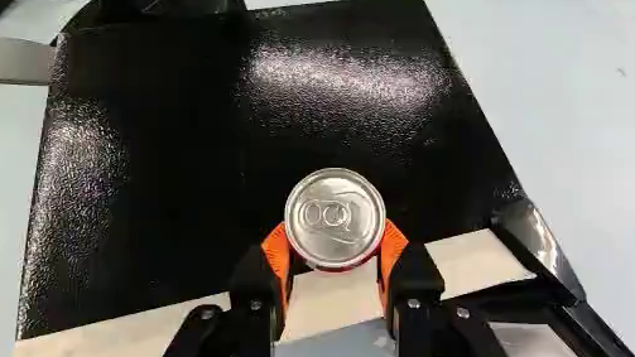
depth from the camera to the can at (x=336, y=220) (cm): 17
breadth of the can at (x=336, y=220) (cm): 6
